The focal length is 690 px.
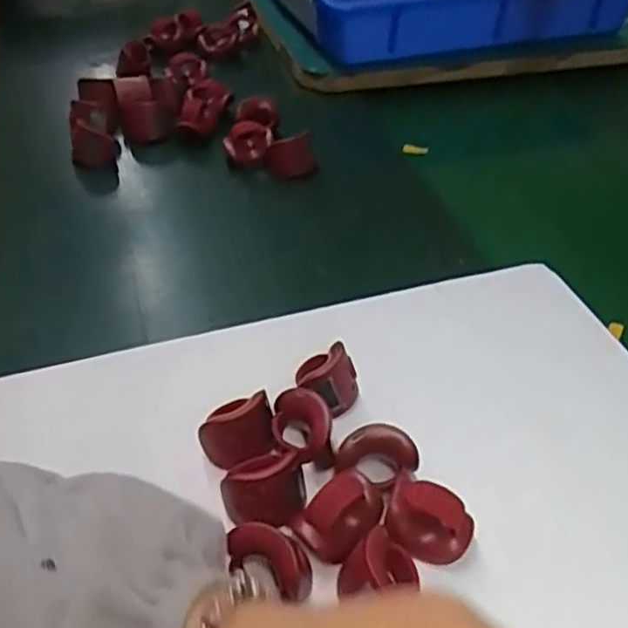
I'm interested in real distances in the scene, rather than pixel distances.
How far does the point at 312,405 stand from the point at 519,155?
0.677 meters

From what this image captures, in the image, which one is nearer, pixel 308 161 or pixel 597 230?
pixel 308 161

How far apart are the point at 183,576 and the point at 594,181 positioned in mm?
1042

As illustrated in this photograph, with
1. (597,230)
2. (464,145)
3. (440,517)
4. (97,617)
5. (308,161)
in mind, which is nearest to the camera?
(97,617)

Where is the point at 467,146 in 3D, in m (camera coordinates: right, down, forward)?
(0.176, -0.191, 0.786)

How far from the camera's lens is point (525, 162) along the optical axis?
0.928m

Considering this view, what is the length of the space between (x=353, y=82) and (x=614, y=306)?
81.1 cm

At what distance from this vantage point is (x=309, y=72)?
64.4 cm

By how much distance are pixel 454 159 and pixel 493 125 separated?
5.6 cm

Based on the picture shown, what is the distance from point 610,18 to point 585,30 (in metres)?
0.029

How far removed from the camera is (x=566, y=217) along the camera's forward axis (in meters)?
1.142

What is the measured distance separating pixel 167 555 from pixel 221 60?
1.940 ft

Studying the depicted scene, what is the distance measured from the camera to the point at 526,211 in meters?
1.020

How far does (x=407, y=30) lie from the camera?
652 millimetres

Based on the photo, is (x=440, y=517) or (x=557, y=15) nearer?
(x=440, y=517)

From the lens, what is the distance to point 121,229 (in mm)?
541

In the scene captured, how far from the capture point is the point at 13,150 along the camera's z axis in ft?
1.946

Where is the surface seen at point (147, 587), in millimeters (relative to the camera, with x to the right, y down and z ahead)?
(-55, 90, 229)

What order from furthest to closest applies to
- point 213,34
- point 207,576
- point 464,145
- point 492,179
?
point 492,179, point 464,145, point 213,34, point 207,576

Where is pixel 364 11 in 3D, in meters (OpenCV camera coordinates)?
(0.045, -0.274, 0.621)

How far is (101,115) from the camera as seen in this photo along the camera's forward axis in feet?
1.875

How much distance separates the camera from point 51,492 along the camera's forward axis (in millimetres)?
279

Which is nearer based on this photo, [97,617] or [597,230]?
[97,617]
